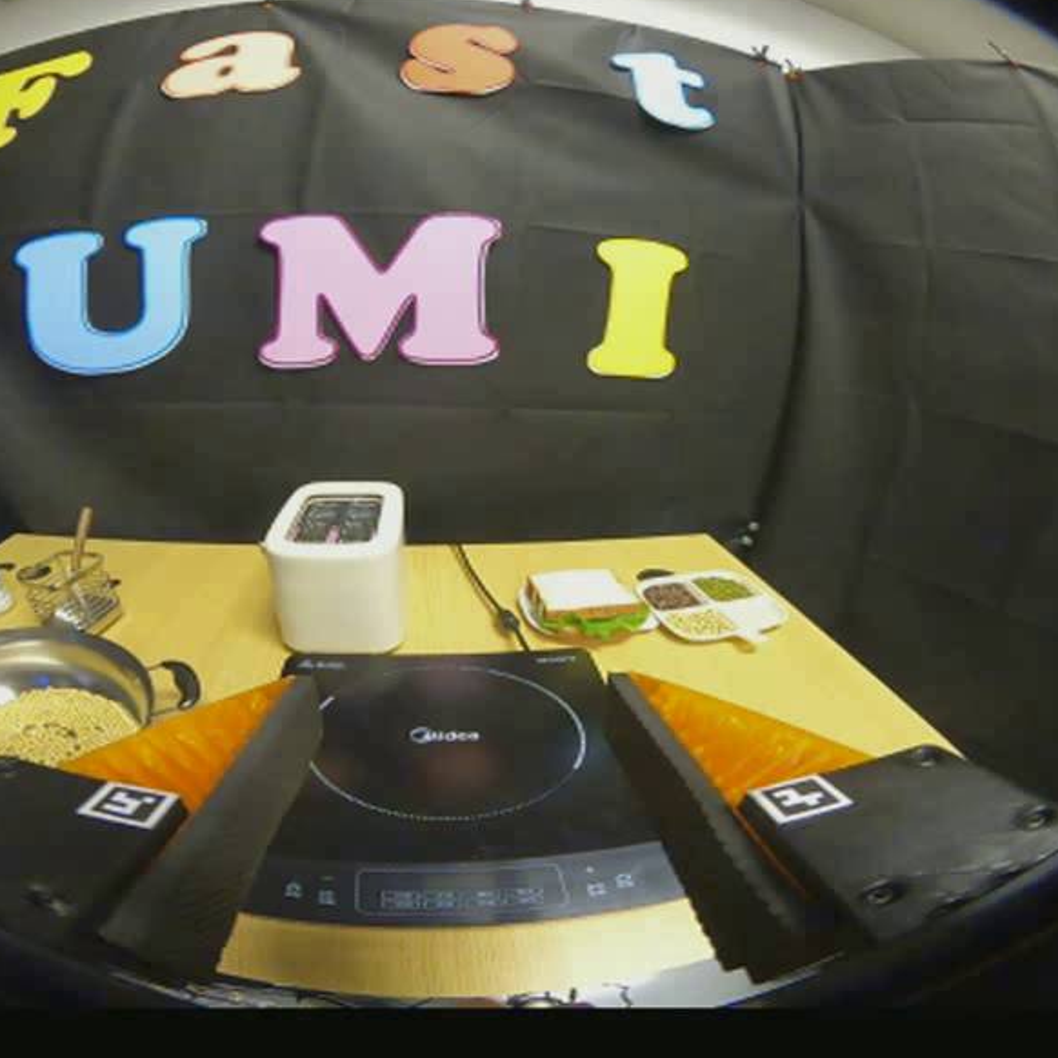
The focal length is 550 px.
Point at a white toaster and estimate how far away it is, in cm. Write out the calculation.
Position in the image: (339, 531)
Edge pixels: (270, 568), (402, 567)
Size in the image = sqrt((402 - 270)**2 + (568 - 567)**2) = 132 px
Actual size ~ 12.1 cm
Depth = focal length * actual size / size in the image = 550 * 12.1 / 132 = 50.4 cm
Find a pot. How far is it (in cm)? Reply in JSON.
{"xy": [64, 649], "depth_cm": 41.1}
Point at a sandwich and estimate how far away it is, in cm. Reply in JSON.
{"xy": [580, 604], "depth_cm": 56.2}
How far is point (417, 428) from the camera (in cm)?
89.4
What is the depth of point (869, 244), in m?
0.690
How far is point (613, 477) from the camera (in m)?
0.974
